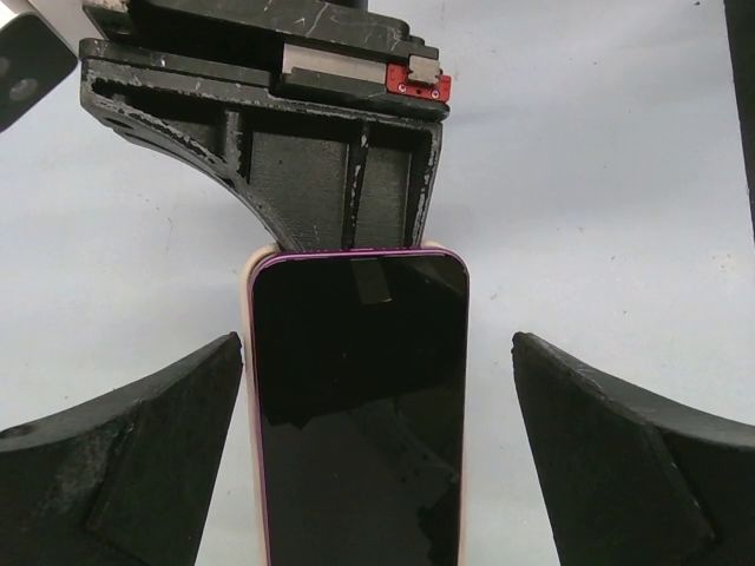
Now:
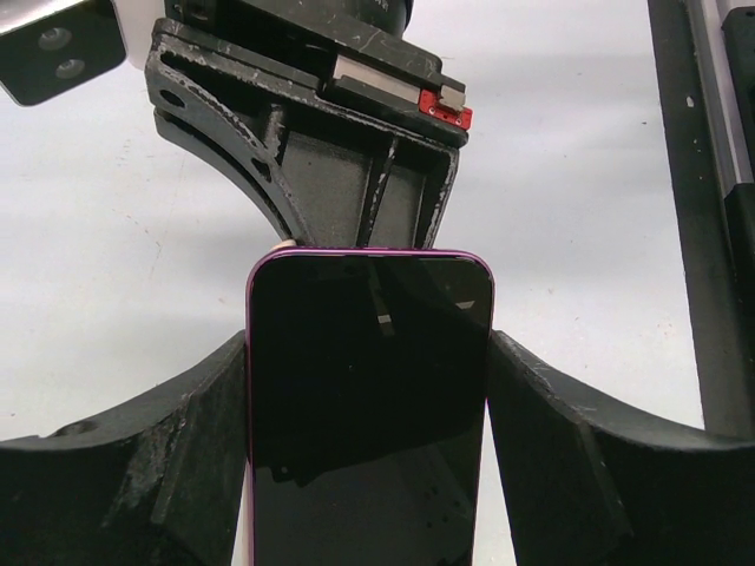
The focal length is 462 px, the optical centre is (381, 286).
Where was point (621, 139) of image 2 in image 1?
[666, 30]
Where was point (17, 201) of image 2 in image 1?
[40, 191]
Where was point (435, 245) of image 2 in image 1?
[448, 190]
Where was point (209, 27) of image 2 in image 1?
moved
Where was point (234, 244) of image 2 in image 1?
[241, 212]
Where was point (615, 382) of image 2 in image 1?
[659, 328]
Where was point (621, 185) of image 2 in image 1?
[666, 90]
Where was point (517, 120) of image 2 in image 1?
[536, 27]
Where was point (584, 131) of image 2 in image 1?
[619, 27]
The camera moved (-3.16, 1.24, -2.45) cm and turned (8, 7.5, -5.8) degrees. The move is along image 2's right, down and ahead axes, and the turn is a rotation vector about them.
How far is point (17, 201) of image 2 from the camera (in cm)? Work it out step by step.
Match in image 1: (40, 191)
Lens distortion: small
Corrected for the turn = (40, 191) rotated by (-8, -7.5, 5.8) degrees = (-43, 210)
Shift in x = -43 - 17 = -60 px
Pixels from centre = -43 - 381 = -424 px
Depth = (focal length * move right - pixels from centre * move ahead) / shift = (462 * (-3.16) - (-424) * (-2.45)) / (-60) = (-1459.92 - 1038.8) / (-60) = -2498.72 / (-60) = 41.6 cm
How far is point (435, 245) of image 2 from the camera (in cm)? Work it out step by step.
Match in image 1: (448, 190)
Lens distortion: small
Corrected for the turn = (448, 190) rotated by (-8, -7.5, 5.8) degrees = (392, 260)
Shift in x = 392 - 435 = -43 px
Pixels from centre = 392 - 381 = 11 px
Depth = (focal length * move right - pixels from centre * move ahead) / shift = (462 * (-3.16) - 11 * (-2.45)) / (-43) = (-1459.92 - (-26.95)) / (-43) = -1432.97 / (-43) = 33.3 cm
